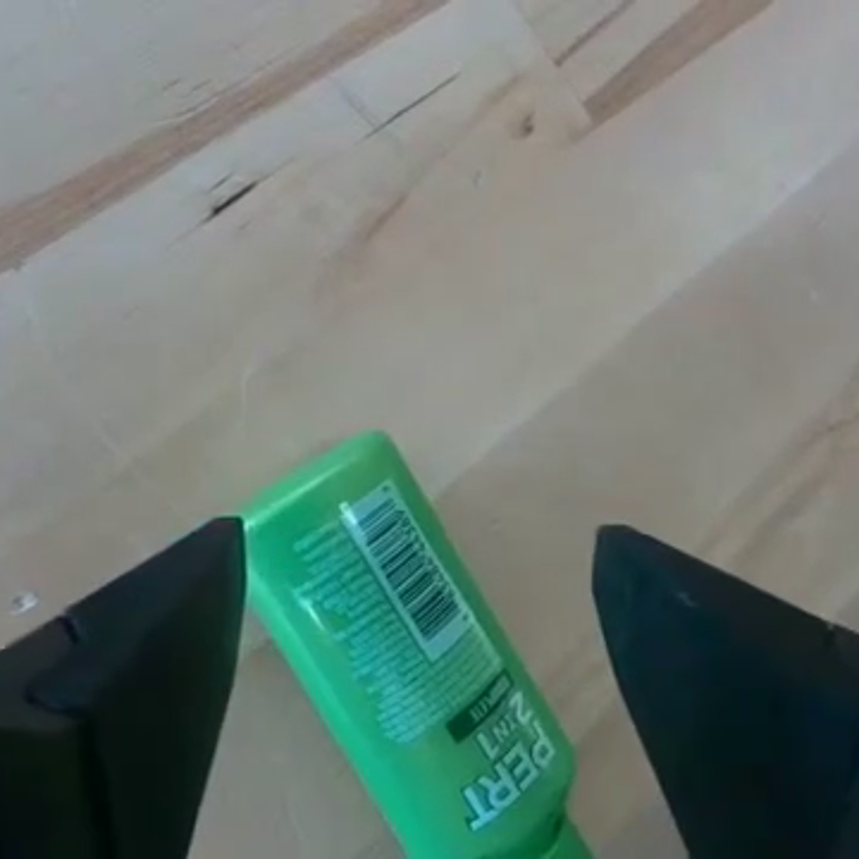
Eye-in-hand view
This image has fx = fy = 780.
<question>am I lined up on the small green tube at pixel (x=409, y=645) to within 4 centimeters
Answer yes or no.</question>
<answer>Yes.</answer>
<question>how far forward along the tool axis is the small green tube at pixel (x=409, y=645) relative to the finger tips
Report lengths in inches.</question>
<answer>0.7 inches.</answer>
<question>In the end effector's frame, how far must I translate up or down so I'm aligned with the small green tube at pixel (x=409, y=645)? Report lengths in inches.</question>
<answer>Down: 1.0 inches.</answer>
